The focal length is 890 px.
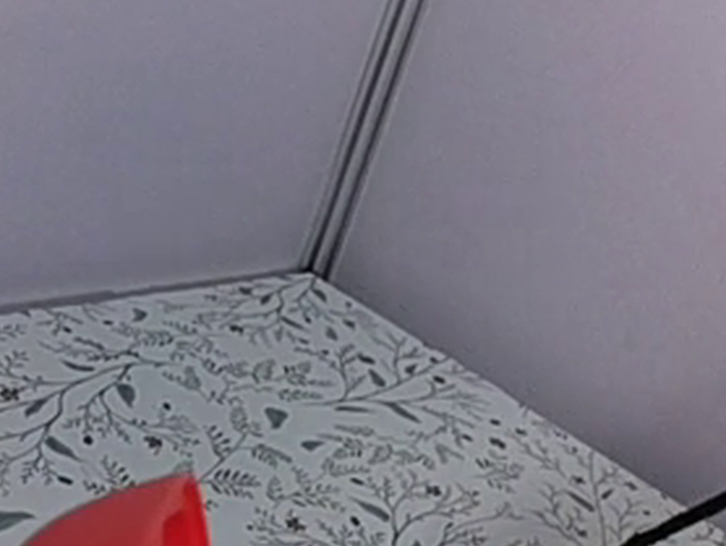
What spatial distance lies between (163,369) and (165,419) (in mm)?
74

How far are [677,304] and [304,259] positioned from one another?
1.417 feet

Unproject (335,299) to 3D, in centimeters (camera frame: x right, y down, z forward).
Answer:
(-2.9, 2.8, 94.7)

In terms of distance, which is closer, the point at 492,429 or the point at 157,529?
the point at 157,529

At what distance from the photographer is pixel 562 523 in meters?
0.673

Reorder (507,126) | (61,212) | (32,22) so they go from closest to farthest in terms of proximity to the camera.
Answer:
(32,22)
(61,212)
(507,126)

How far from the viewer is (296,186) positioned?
3.149ft

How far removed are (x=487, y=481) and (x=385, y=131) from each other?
449mm

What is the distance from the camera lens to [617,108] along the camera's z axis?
839 mm

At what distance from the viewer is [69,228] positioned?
73.2 cm

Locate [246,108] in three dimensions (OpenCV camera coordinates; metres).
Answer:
(-0.111, -0.159, 0.843)

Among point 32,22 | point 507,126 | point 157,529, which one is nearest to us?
point 157,529

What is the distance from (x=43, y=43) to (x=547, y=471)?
541mm

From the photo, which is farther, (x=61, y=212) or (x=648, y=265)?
(x=648, y=265)

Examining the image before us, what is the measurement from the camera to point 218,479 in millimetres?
576

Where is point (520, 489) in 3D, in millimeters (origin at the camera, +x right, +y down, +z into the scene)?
(129, 175, 702)

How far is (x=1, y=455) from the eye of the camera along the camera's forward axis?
20.20 inches

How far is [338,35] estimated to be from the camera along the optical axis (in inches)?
35.51

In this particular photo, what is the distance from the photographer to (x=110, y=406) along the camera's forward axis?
61.3 cm

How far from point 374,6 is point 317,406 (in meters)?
0.449

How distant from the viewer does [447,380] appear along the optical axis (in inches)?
33.75

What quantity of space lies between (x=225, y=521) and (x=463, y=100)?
1.830 ft

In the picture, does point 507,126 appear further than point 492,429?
Yes
